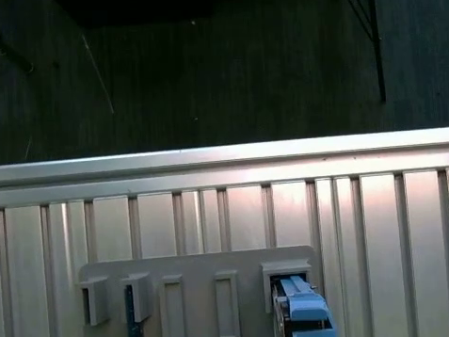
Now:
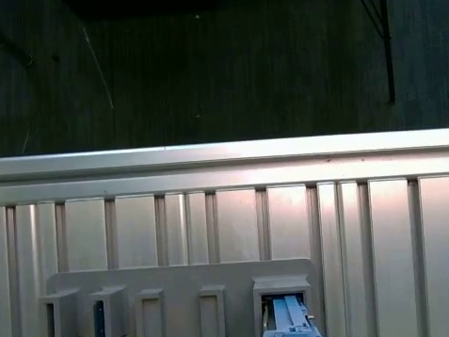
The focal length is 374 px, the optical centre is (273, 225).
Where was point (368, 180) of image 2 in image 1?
[360, 175]
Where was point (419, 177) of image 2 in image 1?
[404, 172]
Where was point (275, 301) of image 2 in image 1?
[282, 280]
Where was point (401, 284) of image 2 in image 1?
[390, 266]
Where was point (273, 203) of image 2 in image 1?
[277, 198]
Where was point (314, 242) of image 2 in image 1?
[314, 231]
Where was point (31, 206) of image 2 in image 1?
[63, 204]
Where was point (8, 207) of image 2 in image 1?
[41, 206]
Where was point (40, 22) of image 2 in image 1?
[40, 29]
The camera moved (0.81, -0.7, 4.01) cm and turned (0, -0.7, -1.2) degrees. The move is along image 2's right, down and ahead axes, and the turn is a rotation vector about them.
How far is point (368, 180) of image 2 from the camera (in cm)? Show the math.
In image 1: (360, 175)
Lens distortion: small
With the camera's turn undone = (360, 175) rotated by (0, 0.7, 1.2) degrees = (366, 177)
Disparity in y = 177 - 180 = -3 px, too small to triangulate
Depth: about 29.2 cm
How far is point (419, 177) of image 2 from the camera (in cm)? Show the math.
In image 1: (404, 172)
Lens distortion: small
With the camera's turn undone = (404, 172) rotated by (0, 0.7, 1.2) degrees = (410, 175)
Disparity in x = 410 - 419 = -9 px, too small to triangulate
Depth: about 29.2 cm
